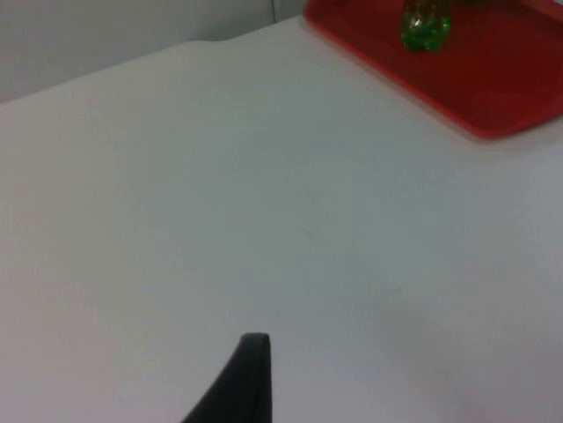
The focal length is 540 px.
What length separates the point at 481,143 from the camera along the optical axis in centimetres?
56.4

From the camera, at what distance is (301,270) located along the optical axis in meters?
0.477

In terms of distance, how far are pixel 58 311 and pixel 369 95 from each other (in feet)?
1.326

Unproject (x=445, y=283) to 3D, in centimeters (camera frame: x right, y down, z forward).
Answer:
(13.5, 5.2, 45.7)

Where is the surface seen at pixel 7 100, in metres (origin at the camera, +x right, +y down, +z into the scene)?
(-0.347, -0.150, 0.682)

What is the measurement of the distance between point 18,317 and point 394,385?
32.1 centimetres

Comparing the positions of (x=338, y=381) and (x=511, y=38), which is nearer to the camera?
(x=338, y=381)

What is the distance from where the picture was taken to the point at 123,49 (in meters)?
0.710

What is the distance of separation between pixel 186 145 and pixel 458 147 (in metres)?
0.293

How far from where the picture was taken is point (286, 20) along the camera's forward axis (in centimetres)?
75.8

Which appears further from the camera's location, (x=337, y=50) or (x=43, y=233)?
(x=337, y=50)

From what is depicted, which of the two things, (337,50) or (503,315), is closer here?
(503,315)

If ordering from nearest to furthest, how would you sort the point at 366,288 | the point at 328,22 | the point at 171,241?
the point at 366,288 < the point at 171,241 < the point at 328,22

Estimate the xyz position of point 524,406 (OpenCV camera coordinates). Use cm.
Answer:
(17.0, 13.1, 38.5)

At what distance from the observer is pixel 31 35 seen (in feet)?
2.113

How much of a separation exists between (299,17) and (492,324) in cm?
51.6

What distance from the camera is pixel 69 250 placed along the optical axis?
516 mm

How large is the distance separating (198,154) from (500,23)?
0.428 m

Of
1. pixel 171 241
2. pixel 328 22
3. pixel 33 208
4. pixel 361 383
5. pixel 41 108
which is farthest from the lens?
pixel 328 22

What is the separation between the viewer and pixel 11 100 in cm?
68.5

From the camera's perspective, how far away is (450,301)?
1.460 ft

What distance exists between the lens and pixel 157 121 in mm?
635

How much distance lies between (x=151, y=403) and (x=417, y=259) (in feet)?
0.817
